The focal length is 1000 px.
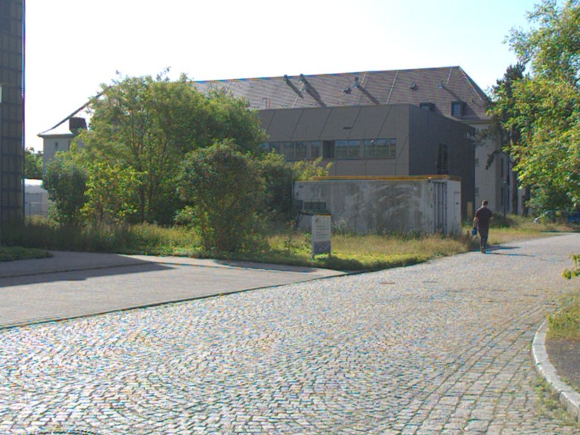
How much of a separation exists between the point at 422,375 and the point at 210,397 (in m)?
2.27

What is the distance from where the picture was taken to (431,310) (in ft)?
49.6

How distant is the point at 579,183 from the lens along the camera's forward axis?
1409 cm

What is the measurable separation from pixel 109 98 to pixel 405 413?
119 ft

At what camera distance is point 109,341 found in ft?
36.1

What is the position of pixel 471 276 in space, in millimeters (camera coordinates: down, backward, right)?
(1295, -23202, 4203)

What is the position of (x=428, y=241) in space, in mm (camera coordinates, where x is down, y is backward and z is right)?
(770, -34262, 4719)

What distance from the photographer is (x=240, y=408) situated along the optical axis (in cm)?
747

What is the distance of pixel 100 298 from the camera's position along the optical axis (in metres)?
16.1

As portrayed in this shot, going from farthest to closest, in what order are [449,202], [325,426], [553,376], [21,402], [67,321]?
1. [449,202]
2. [67,321]
3. [553,376]
4. [21,402]
5. [325,426]

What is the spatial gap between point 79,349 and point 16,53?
2742 centimetres

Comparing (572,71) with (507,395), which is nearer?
(507,395)

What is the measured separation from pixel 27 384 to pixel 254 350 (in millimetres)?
2722

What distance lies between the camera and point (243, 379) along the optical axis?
856 cm

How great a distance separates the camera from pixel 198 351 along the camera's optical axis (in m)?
10.3

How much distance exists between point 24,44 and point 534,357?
97.0 feet

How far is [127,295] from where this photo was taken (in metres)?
16.8

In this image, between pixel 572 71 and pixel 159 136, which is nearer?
pixel 572 71

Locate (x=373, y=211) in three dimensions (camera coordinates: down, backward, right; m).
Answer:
(-0.24, -40.74, 3.38)

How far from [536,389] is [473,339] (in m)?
3.22

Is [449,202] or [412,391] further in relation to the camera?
[449,202]

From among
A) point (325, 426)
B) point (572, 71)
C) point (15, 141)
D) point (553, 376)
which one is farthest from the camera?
point (15, 141)

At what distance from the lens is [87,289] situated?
58.1 feet
